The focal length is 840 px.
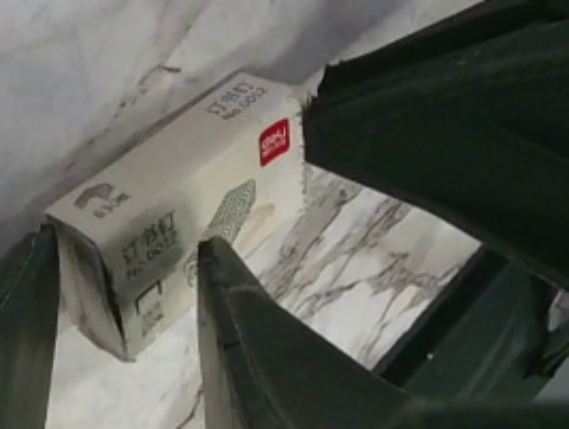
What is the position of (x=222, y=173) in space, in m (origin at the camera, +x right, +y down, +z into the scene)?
(-0.012, -0.008, 0.156)

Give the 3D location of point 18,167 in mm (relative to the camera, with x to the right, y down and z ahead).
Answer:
(-46, -8, 139)

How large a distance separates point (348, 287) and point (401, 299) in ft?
0.128

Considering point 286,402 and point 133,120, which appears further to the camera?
point 133,120

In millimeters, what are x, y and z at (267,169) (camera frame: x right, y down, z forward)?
(-4, -9, 169)

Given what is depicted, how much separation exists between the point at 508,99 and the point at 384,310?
138 mm

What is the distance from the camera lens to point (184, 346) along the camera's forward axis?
0.201m

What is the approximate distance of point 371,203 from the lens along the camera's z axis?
0.241m

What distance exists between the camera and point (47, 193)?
0.482ft

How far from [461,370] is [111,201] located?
0.814 ft

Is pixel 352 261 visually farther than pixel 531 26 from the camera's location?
Yes

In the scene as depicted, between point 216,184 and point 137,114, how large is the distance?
2.0 centimetres

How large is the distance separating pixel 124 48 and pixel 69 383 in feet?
0.239

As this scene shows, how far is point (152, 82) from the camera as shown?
0.509 feet

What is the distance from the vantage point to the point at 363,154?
170 millimetres

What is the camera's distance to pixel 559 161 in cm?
15.4

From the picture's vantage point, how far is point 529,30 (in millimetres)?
148

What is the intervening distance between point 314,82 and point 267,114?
0.035 meters

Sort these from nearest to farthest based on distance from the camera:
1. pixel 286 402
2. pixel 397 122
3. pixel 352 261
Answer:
1. pixel 286 402
2. pixel 397 122
3. pixel 352 261

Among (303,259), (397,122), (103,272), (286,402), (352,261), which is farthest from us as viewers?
(352,261)

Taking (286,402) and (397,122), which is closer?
(286,402)

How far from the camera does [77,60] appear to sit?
139 mm

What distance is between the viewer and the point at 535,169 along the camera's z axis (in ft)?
0.517
